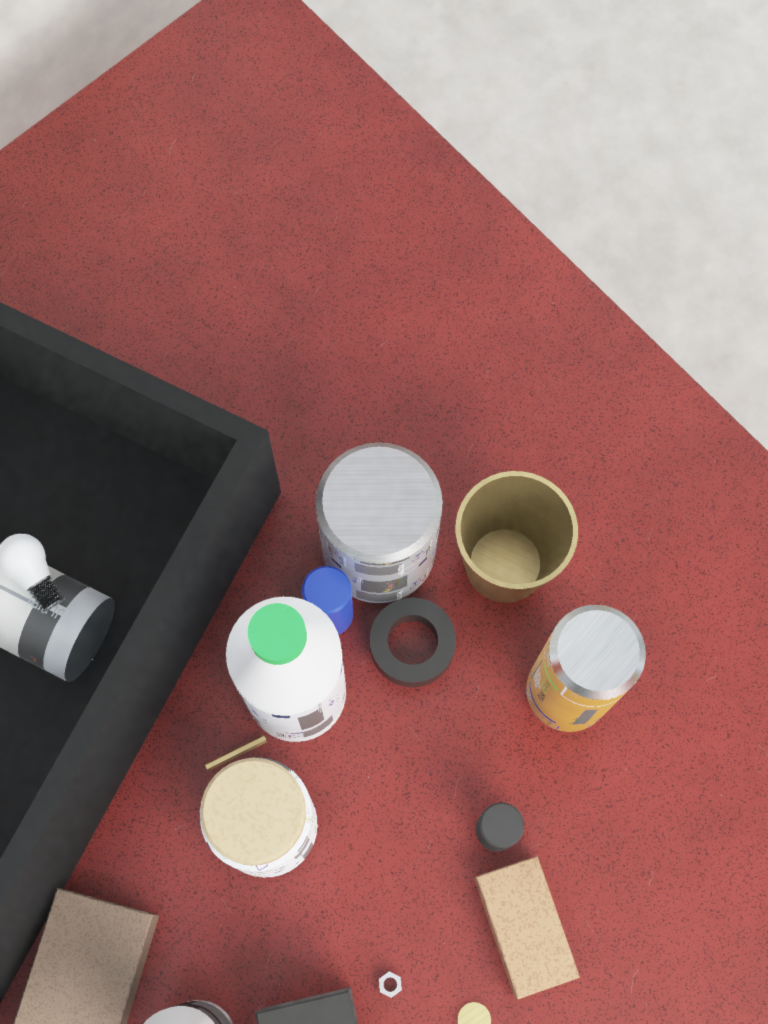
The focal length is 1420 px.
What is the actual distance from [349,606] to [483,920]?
0.681 ft

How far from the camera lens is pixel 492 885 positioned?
0.850 meters

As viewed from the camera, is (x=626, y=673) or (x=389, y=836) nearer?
(x=626, y=673)

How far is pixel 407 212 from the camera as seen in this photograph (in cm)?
100.4

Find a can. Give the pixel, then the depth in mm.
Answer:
(379, 520), 824 mm

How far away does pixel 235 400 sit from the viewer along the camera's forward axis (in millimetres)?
963

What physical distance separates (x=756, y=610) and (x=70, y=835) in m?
0.452

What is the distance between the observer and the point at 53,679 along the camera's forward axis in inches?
35.61

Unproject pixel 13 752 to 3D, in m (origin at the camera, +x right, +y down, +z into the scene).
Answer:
(-0.232, 0.151, 0.891)

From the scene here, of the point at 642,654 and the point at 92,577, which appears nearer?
the point at 642,654

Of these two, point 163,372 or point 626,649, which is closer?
point 626,649

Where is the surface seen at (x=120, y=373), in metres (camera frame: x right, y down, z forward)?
(-0.155, -0.082, 0.839)

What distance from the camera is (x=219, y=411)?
832 millimetres

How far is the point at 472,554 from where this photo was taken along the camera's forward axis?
36.54 inches

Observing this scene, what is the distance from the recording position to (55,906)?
33.11 inches

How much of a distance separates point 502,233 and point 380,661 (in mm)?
320

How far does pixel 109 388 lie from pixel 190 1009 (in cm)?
36.0

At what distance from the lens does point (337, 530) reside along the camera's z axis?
82.2 centimetres

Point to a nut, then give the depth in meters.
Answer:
(392, 992), 0.847 meters
